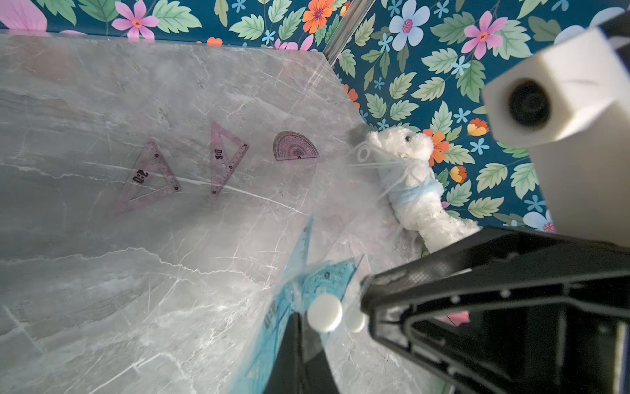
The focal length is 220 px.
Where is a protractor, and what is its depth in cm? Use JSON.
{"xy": [294, 147], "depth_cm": 42.1}
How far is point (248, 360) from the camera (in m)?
0.256
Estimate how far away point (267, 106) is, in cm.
42.6
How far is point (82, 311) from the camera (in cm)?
20.6
